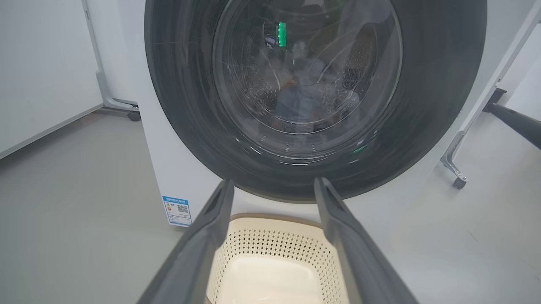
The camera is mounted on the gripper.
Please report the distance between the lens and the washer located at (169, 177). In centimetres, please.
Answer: 44.5 cm
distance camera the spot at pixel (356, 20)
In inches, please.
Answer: 11.4 in
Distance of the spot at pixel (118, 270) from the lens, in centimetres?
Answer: 37.5 cm
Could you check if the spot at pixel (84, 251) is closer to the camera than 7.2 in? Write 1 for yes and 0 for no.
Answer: 0
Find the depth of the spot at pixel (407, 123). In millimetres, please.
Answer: 317 mm
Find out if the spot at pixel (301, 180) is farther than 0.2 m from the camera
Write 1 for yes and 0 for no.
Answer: 1
